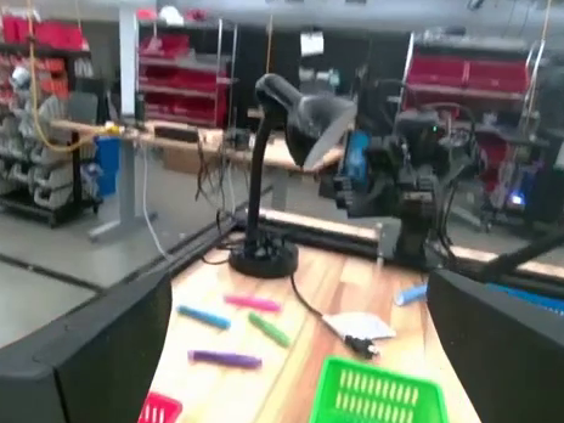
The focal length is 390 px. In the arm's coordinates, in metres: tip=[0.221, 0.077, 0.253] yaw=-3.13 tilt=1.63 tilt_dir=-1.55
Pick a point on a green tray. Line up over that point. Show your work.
Green tray: pixel (374, 402)
Where the gripper would land: below the picture
Offset right in the picture ≈ 0.120 m
Offset up in the picture ≈ 0.231 m
Picture right, in the arm's axes = (cos(yaw), sin(yaw)) = (cos(-3.13), sin(-3.13)) = (-1.000, -0.012)
Picture up, in the arm's axes = (-sin(yaw), cos(yaw)) = (0.012, -1.000)
Move = offset right * picture right + offset up * picture up = 0.120 * (-1.000, -0.012) + 0.231 * (0.012, -1.000) = (-0.117, -0.232) m
New position = tip + move = (0.221, 0.077) + (-0.117, -0.232) = (0.104, -0.155) m
Distance to move = sqrt((-0.117)^2 + (-0.232)^2) = 0.260 m
Lined up already (within 0.02 m)? 0.260 >= 0.02, so no
